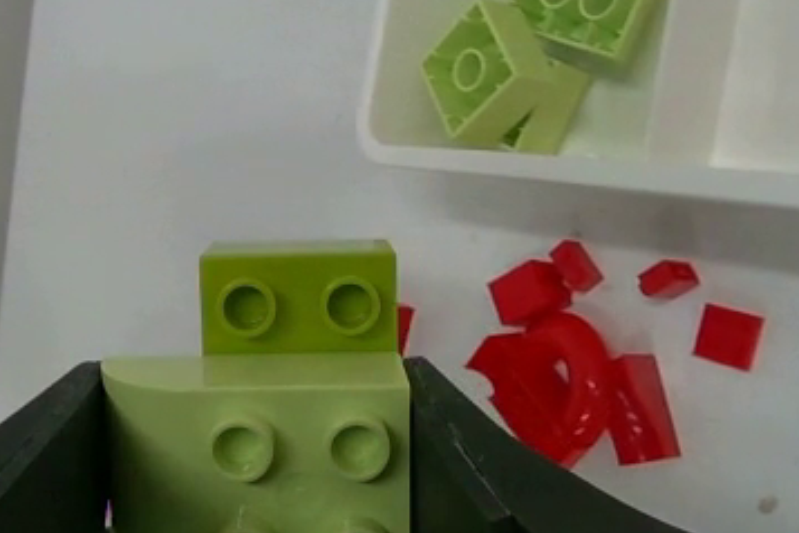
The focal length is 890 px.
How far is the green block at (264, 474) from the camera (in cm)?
13.0
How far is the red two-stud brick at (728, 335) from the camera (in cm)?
25.4
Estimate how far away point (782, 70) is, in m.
0.246
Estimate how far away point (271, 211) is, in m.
0.418
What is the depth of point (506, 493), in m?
0.088
